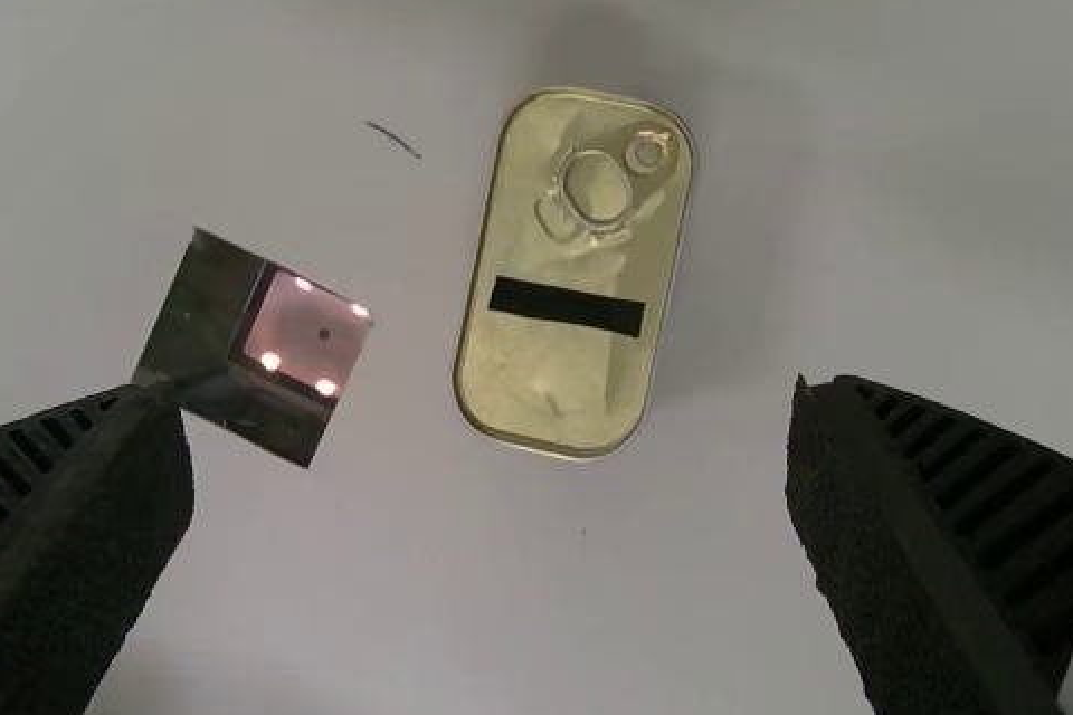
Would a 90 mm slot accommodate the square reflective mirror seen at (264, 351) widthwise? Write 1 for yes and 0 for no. 1
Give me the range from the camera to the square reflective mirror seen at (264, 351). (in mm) 302 mm
